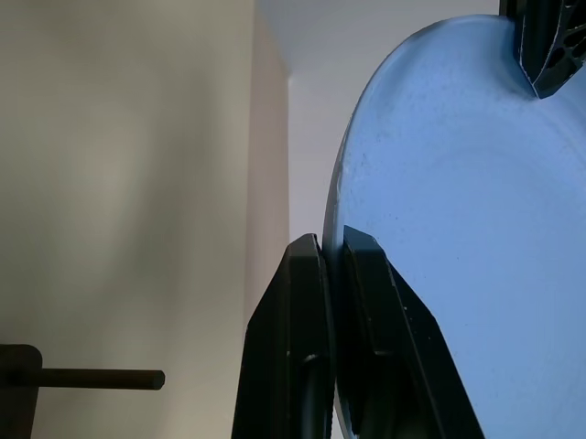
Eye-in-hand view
Q1. Pixel (437, 114) is less than 6 centimeters from camera, true? Write 1 for yes and 0 for no.
A1. 0

Q2. What's the straight distance from pixel (560, 371) over to pixel (530, 261)?
A2. about 4.3 centimeters

Q3. 20 centimeters — is pixel (517, 239) closer than that to the camera? Write 1 for yes and 0 for no.
A3. 1

